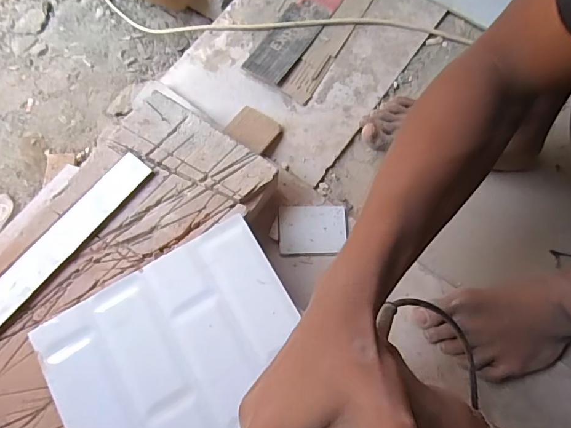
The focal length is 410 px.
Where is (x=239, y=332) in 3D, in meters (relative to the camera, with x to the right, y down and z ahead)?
(-0.049, 0.121, 0.428)

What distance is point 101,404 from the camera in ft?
1.33

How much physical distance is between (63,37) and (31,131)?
223mm

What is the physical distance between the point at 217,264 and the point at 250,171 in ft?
0.38

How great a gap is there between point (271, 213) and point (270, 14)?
1.116 ft

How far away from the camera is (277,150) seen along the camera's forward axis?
580 millimetres

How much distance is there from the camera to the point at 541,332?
48.5cm

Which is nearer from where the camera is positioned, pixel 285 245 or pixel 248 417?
pixel 248 417

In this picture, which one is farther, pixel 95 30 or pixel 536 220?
pixel 95 30

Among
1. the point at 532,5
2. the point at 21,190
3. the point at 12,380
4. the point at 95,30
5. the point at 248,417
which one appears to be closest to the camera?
the point at 248,417

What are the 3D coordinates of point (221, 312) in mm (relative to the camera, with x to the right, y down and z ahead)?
(-68, 101, 432)

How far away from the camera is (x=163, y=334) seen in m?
0.42

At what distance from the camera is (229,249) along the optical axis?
447 millimetres

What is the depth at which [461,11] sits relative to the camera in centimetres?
65.9

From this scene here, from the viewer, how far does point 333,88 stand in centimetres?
60.6

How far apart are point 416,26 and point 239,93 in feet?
1.00

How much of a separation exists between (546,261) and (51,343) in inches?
23.87

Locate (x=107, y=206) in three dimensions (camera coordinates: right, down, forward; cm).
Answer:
(-20.3, -1.0, 46.0)

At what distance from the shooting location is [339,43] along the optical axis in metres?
0.63

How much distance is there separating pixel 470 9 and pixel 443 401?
0.63m

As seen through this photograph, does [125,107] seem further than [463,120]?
Yes

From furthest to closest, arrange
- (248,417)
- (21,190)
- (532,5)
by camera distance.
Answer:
(21,190), (532,5), (248,417)

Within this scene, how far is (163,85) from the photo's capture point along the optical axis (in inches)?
22.74
